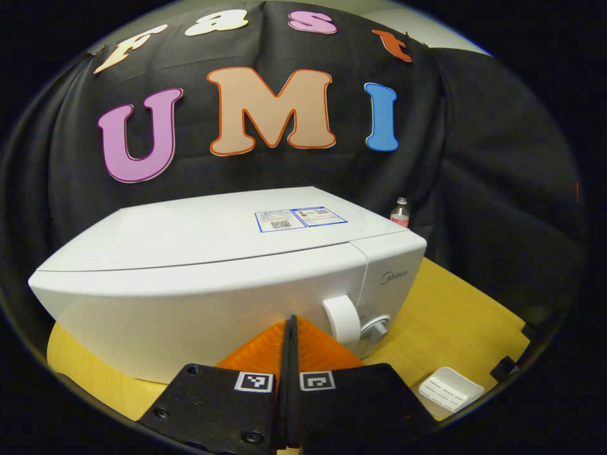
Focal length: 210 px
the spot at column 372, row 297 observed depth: 151 mm
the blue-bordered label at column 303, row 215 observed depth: 201 mm
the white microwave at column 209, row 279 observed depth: 101 mm
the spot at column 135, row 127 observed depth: 336 mm
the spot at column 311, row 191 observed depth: 306 mm
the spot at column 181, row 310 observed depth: 95 mm
